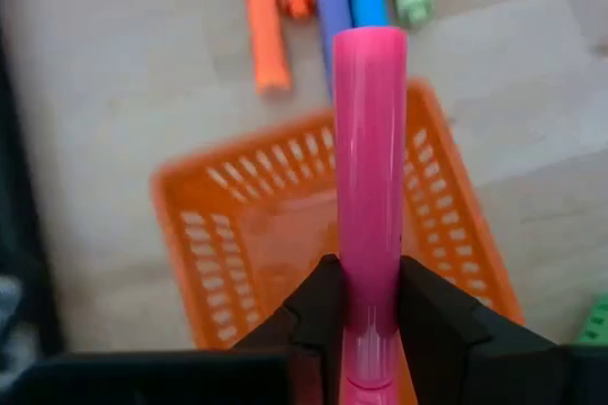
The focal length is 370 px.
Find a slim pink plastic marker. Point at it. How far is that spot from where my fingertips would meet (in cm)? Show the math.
Where the fingertips would meet: pixel (364, 269), depth ≈ 11.0 cm
Slim pink plastic marker: pixel (370, 46), depth ≈ 7.9 cm
Ahead = object depth − fingertip depth = 7.9 − 11.0 = -3.1 cm
Right of the fingertips ≈ -0.1 cm
Down from the fingertips ≈ -5.4 cm
Distance = √(ahead² + right² + down²) = √((-3.1)² + (-0.1)² + (-5.4)²) = 6.2 cm
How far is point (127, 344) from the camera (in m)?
0.192
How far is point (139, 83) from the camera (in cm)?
20.7
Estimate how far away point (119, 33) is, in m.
0.211
